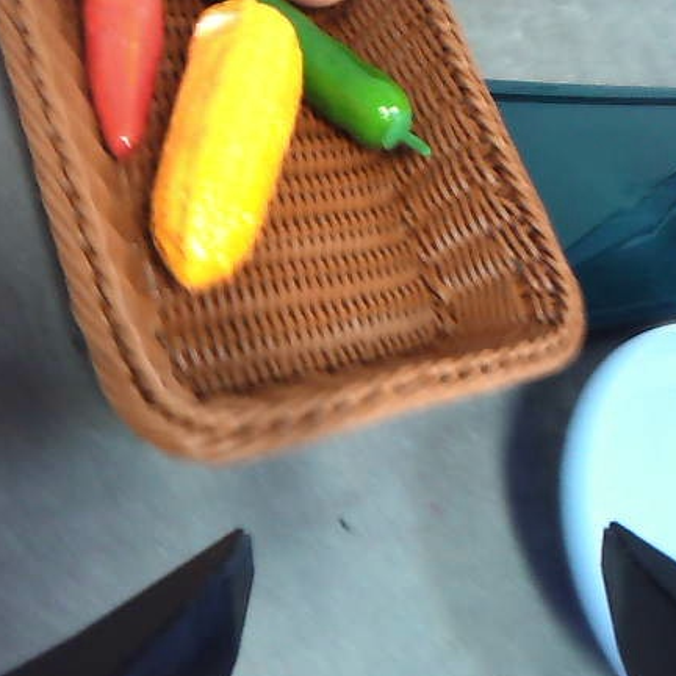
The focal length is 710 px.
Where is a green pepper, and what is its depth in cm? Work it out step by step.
Pixel: (348, 85)
Edges: (318, 111), (359, 56)
Size in pixels = √((359 − 318)² + (111 − 56)²) = 69 px
Real size ≈ 3.2 cm
Distance from the camera = focal length × real size / size in pixels = 710 × 3.2 / 69 = 32.9 cm
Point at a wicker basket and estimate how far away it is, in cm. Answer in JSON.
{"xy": [341, 391], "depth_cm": 24.7}
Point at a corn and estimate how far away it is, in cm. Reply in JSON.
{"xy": [227, 140], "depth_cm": 27.2}
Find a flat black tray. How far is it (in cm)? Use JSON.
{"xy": [637, 186], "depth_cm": 46.2}
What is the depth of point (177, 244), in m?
0.260
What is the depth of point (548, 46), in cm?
48.1
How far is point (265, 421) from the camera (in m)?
0.231
